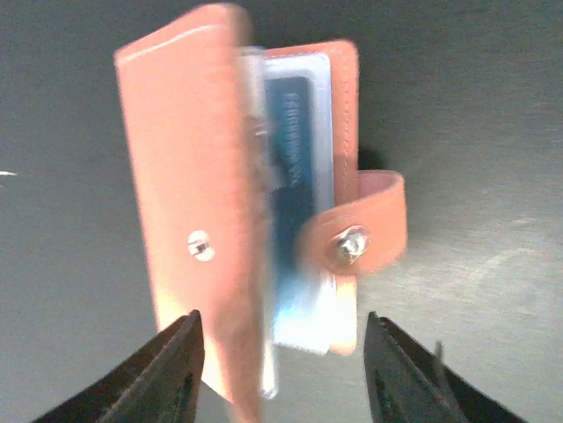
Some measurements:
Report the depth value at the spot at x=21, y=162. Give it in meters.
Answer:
0.152m
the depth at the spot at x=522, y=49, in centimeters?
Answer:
10.0cm
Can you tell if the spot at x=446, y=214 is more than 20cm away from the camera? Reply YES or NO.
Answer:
NO
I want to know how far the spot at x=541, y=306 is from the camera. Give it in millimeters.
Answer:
120mm
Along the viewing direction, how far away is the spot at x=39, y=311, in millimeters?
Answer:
177mm
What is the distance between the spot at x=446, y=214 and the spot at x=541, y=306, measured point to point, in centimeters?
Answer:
4.7cm
